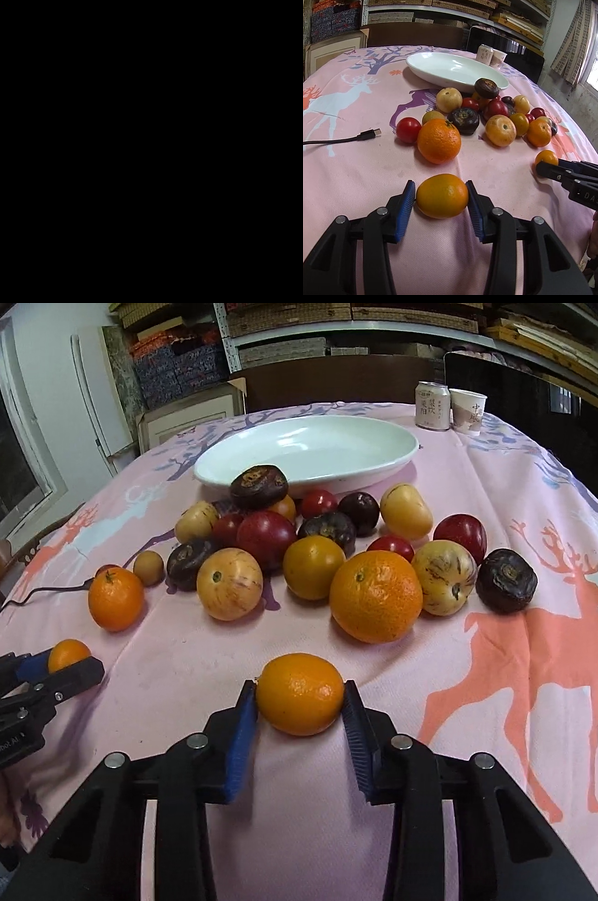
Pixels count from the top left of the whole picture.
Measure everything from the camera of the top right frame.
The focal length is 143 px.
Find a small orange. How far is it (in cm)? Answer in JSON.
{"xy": [441, 198], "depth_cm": 9.5}
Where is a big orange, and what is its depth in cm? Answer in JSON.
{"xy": [439, 141], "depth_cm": 12.8}
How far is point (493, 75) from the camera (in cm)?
35.1
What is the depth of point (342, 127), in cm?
15.6
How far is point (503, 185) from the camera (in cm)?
14.5
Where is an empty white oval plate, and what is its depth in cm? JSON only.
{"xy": [432, 68], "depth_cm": 33.0}
